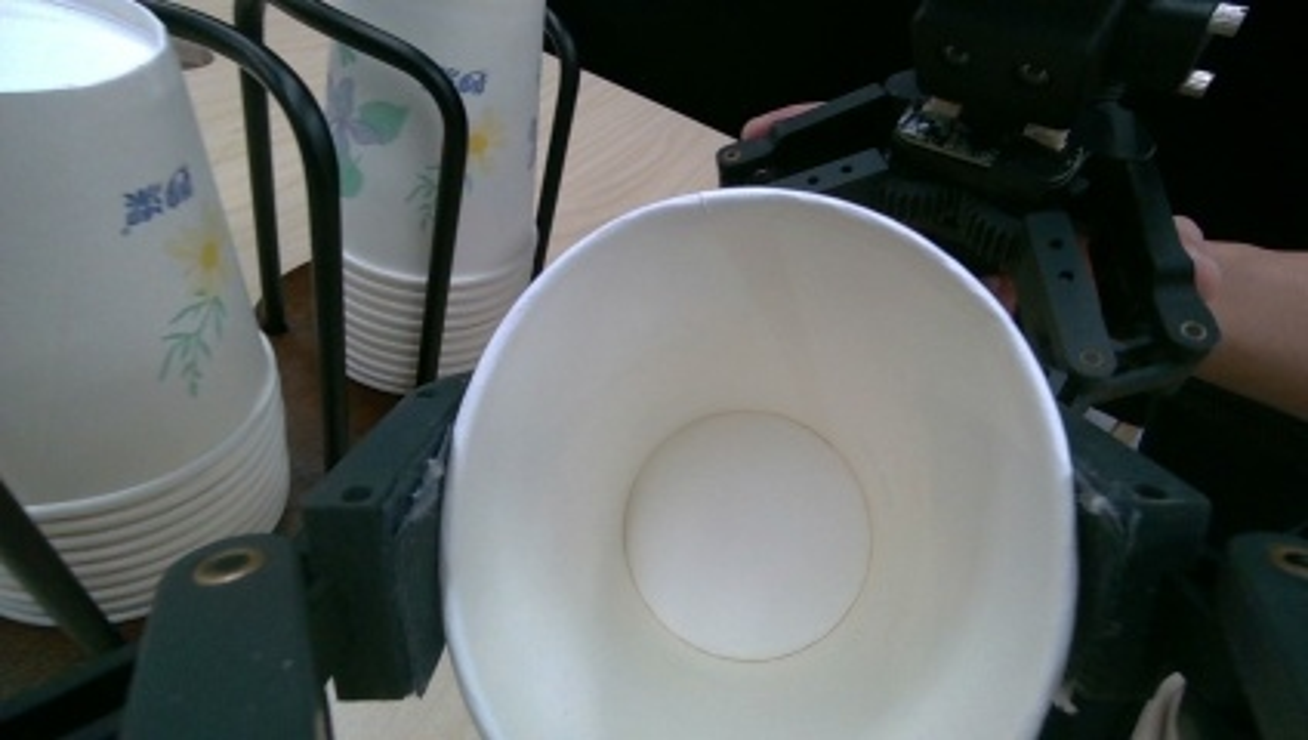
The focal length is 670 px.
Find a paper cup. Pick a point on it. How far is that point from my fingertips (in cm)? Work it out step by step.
Where the fingertips would meet: pixel (711, 414), depth ≈ 11.4 cm
Paper cup: pixel (757, 510), depth ≈ 11.0 cm
Ahead = object depth - fingertip depth = 11.0 - 11.4 = -0.4 cm
Right of the fingertips ≈ 0.7 cm
Down from the fingertips ≈ 1.5 cm
Distance = sqrt(ahead^2 + right^2 + down^2) = sqrt((-0.4)^2 + 0.7^2 + 1.5^2) = 1.7 cm
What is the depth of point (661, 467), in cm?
11.3
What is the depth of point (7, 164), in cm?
9.5
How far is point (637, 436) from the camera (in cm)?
10.6
